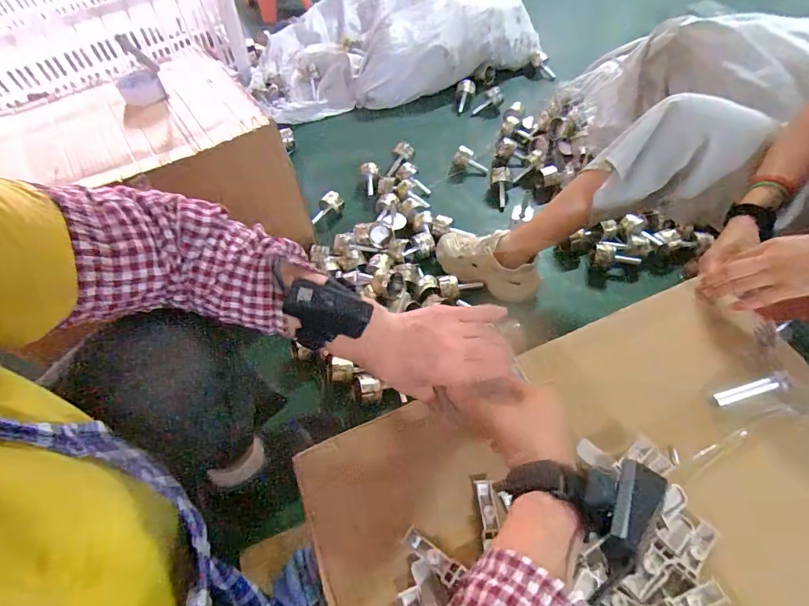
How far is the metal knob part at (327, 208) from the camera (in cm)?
108.5
